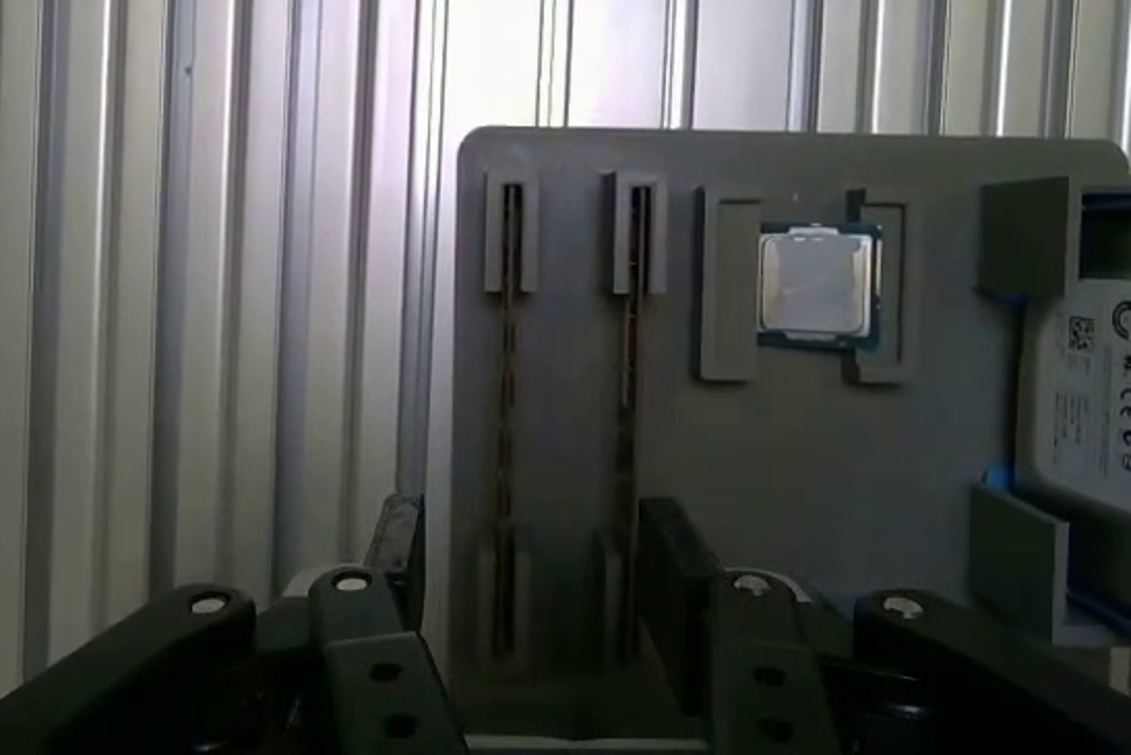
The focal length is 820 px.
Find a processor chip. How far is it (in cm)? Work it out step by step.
Pixel: (815, 267)
Endpoints: (817, 346), (820, 226)
Span in pixels = √((820 - 817)² + (346 - 226)²) = 120 px
Physical span ≈ 3.5 cm
Distance from the camera = focal length × physical span / span in pixels = 820 × 3.5 / 120 = 23.9 cm
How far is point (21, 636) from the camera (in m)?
0.257
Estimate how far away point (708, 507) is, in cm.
24.9
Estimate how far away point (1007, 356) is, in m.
0.247
